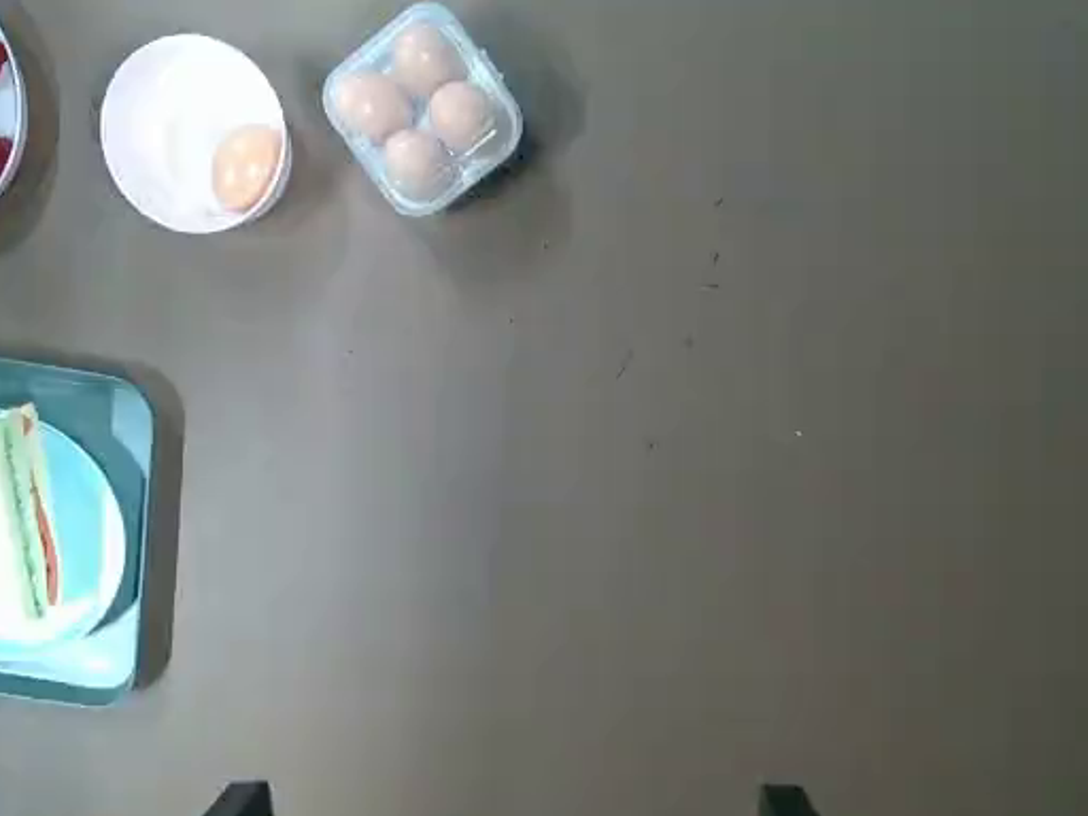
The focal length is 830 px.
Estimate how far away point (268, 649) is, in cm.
61.9
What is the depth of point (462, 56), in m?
0.496
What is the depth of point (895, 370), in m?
0.577
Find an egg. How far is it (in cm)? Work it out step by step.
Pixel: (375, 105)
Opposite edges: (342, 122), (398, 87)
Span in the image = sqrt((398 - 342)**2 + (122 - 87)**2) = 66 px
True span ~ 4.0 cm
Depth = focal length * true span / span in the image = 830 * 4.0 / 66 = 50.3 cm
